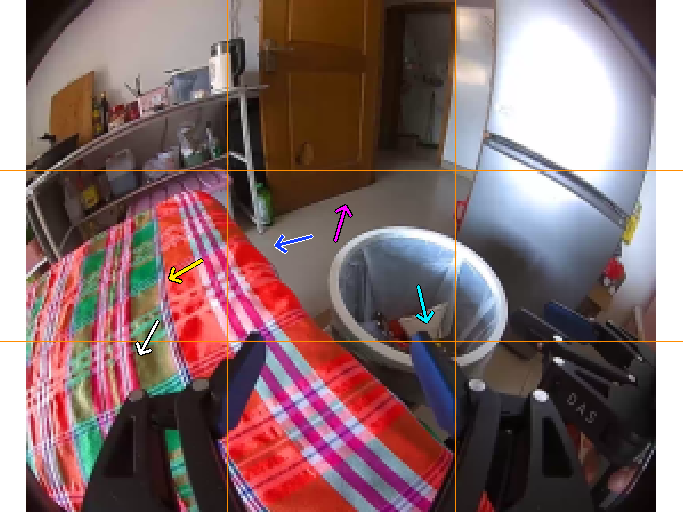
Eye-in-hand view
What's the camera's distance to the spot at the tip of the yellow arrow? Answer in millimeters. 224
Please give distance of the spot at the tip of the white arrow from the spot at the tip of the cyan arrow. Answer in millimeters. 387
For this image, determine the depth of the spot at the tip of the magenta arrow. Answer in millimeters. 1426
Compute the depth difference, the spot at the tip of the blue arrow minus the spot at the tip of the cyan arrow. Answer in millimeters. 761
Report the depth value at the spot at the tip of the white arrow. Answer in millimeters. 155
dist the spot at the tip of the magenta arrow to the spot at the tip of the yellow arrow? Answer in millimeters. 1287
